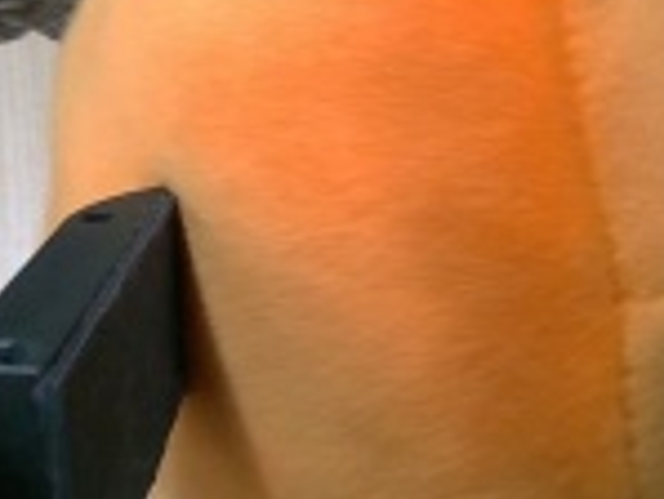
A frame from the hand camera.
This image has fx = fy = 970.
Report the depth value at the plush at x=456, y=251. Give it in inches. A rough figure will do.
About 3 inches

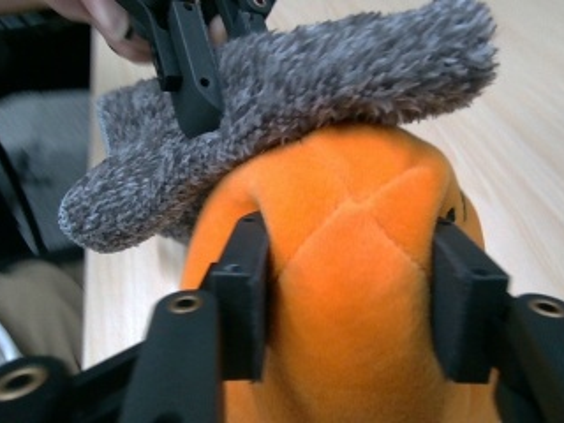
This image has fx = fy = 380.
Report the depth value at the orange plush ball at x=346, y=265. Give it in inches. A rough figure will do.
About 3 inches

